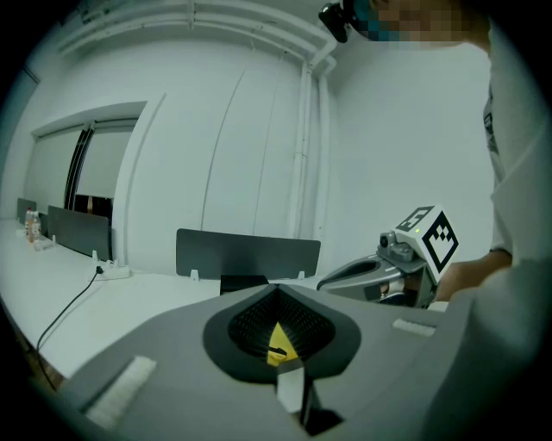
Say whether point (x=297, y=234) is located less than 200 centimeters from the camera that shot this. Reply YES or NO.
YES.
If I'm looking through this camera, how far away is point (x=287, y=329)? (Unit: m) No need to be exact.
0.08 meters.
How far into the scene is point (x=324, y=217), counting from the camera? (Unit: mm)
851 millimeters.
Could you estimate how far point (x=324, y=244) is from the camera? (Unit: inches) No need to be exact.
36 inches.
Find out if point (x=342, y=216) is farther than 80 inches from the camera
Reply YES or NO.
NO.
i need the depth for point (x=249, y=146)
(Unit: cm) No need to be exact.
75 centimeters.
